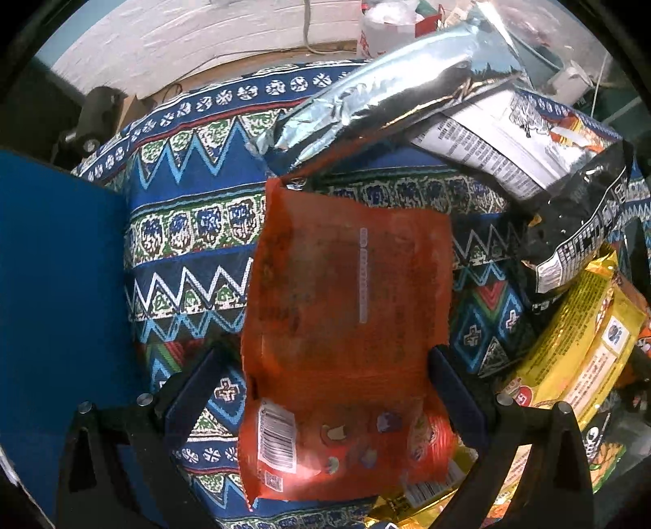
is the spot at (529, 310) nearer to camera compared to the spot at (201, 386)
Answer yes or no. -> no
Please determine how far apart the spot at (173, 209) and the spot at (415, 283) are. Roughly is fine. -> Looks like 0.13 m.
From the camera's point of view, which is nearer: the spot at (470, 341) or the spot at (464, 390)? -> The spot at (464, 390) is closer.
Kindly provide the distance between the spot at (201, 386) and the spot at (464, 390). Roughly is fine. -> Straight line: 0.10 m.
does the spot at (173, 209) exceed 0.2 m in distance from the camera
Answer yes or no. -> no
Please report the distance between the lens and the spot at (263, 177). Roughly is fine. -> Its depth is about 0.12 m.
